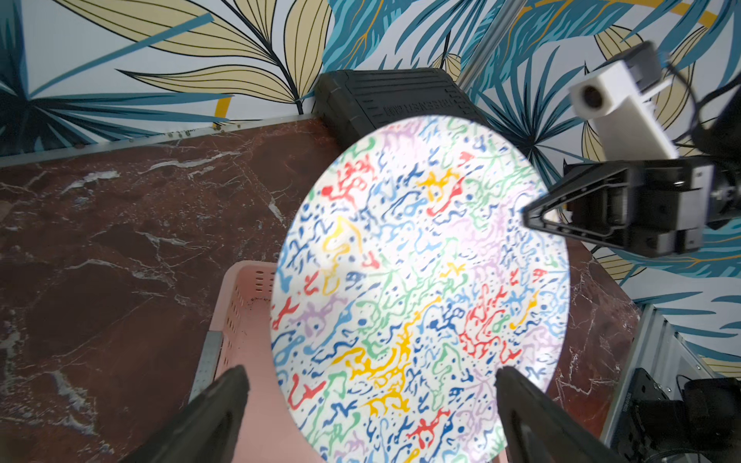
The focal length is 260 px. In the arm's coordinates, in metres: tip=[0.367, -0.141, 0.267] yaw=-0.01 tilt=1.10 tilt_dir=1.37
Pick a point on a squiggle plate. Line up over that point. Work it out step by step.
Squiggle plate: at (420, 293)
Going straight down, the gripper lands at: (323, 393)
Error right in the image ≈ 0.058 m
Error up in the image ≈ 0.058 m
Image right, in the arm's axes = (cos(yaw), sin(yaw)) = (cos(-0.01), sin(-0.01)) = (1.000, -0.010)
Image up, in the arm's axes = (-sin(yaw), cos(yaw)) = (0.010, 1.000)
Move = error right · image right + error up · image up = 0.058 · (1.000, -0.010) + 0.058 · (0.010, 1.000) = (0.059, 0.057) m
Goal = tip + move = (0.367, -0.141) + (0.059, 0.057) = (0.426, -0.084) m
Length of the move = √(0.059² + 0.057²) = 0.082 m
Lined up already (within 0.02 m)? 0.082 ≥ 0.02, so no
